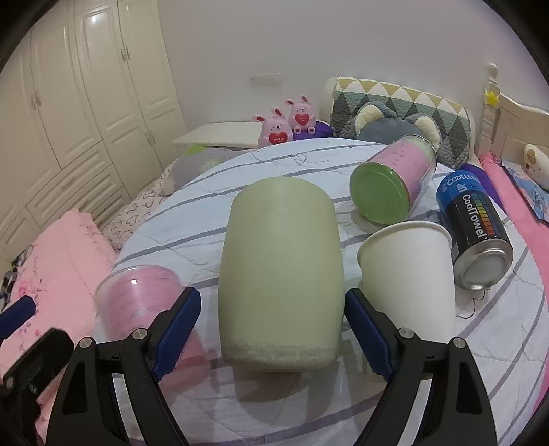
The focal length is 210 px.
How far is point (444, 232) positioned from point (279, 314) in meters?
0.107

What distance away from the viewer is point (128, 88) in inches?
41.14

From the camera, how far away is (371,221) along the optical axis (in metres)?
0.194

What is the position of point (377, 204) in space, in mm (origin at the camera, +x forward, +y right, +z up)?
(176, 97, 28)

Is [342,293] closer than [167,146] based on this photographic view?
Yes

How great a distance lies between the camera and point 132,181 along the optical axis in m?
1.423

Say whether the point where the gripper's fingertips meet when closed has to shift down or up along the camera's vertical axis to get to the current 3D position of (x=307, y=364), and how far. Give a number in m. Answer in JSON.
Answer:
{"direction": "down", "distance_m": 0.017}

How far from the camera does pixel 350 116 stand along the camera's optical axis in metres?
0.766

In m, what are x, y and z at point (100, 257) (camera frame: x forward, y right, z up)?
(0.529, -0.566, -0.074)

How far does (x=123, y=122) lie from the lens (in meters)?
1.152

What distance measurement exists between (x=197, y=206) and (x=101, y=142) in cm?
156.0

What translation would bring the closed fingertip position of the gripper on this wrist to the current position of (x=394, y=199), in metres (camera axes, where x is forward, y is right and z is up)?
(0.029, 0.105, 0.066)

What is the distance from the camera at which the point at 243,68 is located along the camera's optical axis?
1.031 meters

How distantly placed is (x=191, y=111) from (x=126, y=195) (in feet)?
2.906

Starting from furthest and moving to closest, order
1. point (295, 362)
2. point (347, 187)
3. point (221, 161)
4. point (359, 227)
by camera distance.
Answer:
point (221, 161)
point (347, 187)
point (359, 227)
point (295, 362)

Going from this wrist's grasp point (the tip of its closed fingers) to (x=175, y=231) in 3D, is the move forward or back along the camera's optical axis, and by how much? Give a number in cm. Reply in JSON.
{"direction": "forward", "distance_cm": 8.7}

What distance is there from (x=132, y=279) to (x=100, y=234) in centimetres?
84.7

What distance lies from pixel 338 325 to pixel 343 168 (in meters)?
0.233

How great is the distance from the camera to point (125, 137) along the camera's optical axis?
122.4 cm

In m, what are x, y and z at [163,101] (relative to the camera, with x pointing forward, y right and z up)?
(1.353, -0.910, 1.128)

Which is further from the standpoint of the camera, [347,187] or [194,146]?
[194,146]

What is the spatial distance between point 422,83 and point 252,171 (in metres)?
0.999

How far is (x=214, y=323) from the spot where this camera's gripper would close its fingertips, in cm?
5.1

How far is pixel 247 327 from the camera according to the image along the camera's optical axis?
81 mm

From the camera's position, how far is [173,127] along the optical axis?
1.551m

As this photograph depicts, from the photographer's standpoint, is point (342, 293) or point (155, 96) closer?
point (342, 293)

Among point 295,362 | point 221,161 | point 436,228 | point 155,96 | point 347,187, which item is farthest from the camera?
point 155,96
